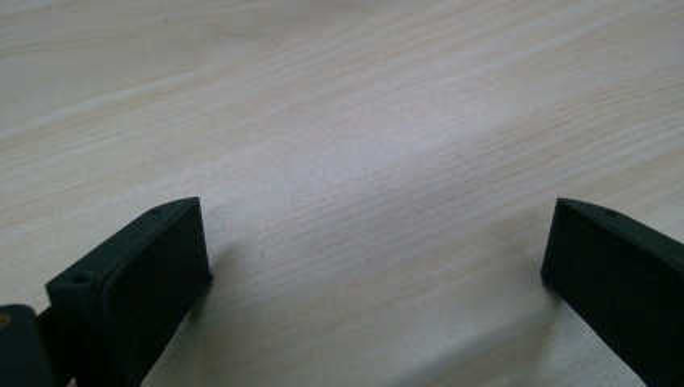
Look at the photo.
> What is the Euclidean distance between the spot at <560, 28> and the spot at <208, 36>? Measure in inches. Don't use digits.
Six inches
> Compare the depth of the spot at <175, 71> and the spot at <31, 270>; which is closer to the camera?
The spot at <31, 270>
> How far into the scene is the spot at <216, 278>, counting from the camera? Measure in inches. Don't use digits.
Four inches
